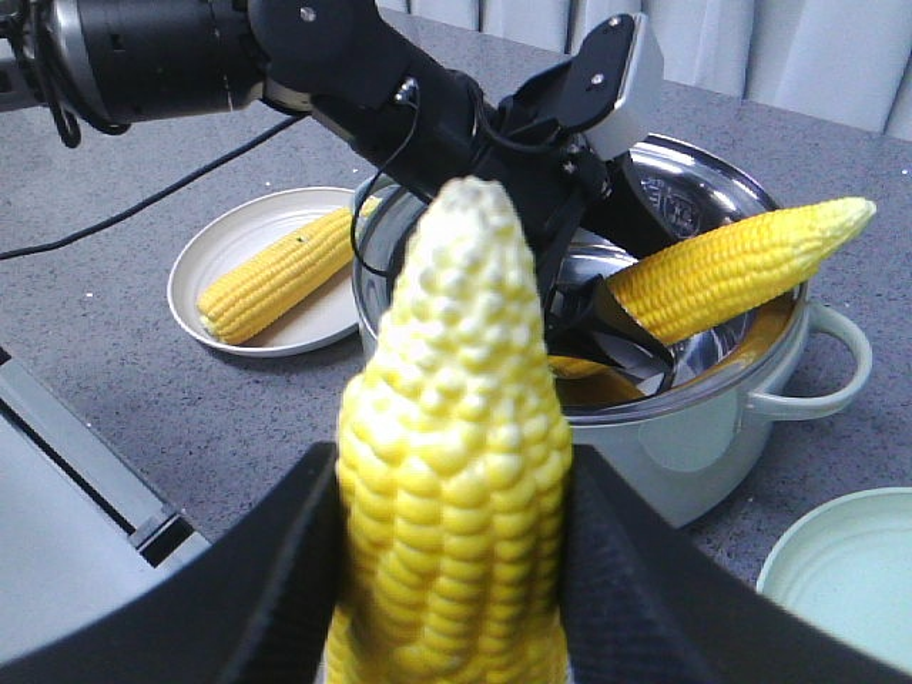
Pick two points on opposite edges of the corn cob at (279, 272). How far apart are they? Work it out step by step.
Real size ≈ 4.7 cm
Edges: (264, 249), (298, 301)
Apparent size = √((298 − 264)² + (301 − 249)²) = 62 px
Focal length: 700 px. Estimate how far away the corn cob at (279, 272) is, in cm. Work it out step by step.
Depth = focal length × real size ÷ apparent size = 700 × 4.7 ÷ 62 = 53.1 cm
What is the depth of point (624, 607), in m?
0.08
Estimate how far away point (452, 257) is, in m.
0.09
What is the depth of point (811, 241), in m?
0.30
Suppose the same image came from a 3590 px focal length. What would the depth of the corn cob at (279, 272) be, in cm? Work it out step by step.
Depth = focal length × real size ÷ apparent size = 3590 × 4.7 ÷ 62 = 272.1 cm
